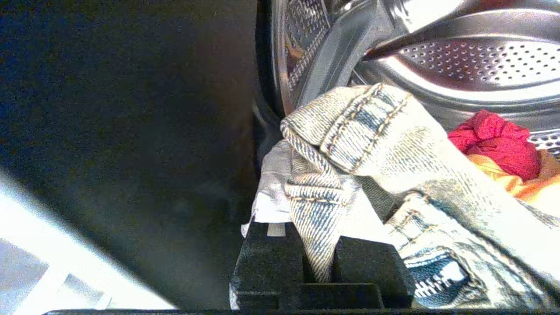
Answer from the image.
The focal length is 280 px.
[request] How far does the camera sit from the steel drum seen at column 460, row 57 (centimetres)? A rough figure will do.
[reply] 53 cm
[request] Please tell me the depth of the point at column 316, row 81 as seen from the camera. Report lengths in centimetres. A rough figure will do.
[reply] 41 cm
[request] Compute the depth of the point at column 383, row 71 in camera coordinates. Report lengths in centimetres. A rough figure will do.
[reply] 57 cm
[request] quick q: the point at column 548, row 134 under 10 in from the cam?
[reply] no
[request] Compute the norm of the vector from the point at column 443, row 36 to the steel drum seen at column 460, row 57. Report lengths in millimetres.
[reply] 50 mm
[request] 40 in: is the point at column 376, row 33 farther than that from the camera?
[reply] no
